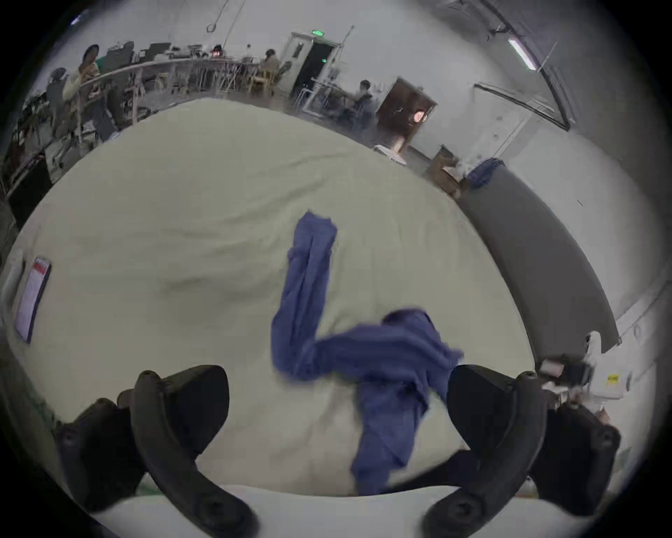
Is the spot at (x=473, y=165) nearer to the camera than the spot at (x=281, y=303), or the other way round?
The nearer one is the spot at (x=281, y=303).
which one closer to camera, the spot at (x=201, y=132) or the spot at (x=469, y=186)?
The closer one is the spot at (x=201, y=132).
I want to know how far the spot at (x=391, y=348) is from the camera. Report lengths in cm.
Depth: 28.1cm.
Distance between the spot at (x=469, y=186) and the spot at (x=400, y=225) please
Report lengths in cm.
Approximately 117.1cm.
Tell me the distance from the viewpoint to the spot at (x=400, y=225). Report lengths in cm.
Roughly 60.8cm.
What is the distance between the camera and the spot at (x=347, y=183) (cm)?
Close to 62.3cm.
